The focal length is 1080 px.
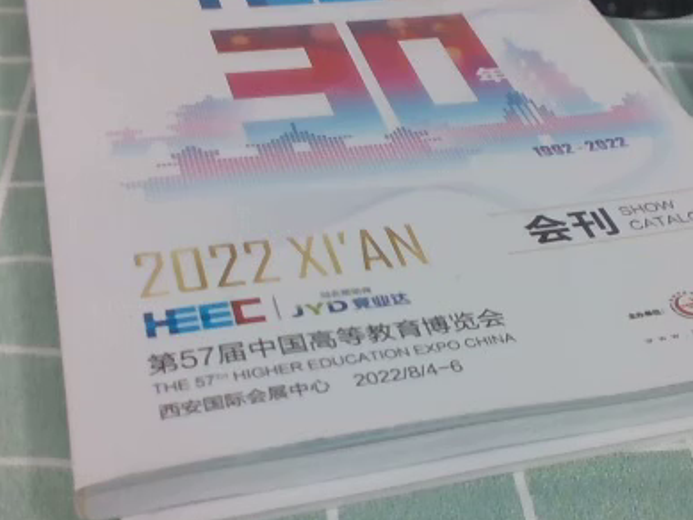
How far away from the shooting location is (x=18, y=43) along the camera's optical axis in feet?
1.396

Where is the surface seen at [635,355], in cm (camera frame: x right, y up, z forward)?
(7.6, -2.5, 28.2)

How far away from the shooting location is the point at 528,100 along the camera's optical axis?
38.1 cm

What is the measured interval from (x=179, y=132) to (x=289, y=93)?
44mm

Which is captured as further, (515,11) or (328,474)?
(515,11)

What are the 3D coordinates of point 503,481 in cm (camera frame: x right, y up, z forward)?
(3.9, -5.6, 26.6)

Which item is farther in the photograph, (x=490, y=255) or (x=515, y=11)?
(x=515, y=11)

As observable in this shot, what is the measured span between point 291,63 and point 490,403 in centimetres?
17.6

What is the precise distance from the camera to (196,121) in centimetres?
36.1

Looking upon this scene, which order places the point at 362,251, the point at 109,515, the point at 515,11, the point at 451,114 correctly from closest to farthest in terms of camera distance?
the point at 109,515 → the point at 362,251 → the point at 451,114 → the point at 515,11

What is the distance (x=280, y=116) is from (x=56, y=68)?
0.083 meters

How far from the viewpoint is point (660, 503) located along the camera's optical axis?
0.862 ft

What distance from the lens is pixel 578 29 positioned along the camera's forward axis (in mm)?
425

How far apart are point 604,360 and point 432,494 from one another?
59 mm

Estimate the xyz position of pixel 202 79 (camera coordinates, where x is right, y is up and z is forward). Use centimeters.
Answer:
(-5.0, 6.3, 38.3)

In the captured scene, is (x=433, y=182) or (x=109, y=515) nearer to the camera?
(x=109, y=515)

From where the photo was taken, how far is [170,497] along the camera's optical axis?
252 millimetres

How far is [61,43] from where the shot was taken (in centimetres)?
40.1

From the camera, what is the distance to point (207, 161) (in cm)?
34.4

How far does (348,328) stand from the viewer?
285 millimetres

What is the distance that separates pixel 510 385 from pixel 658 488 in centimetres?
4.5

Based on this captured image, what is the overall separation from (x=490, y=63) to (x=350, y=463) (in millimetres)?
193

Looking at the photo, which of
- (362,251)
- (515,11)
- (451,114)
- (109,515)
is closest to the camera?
(109,515)
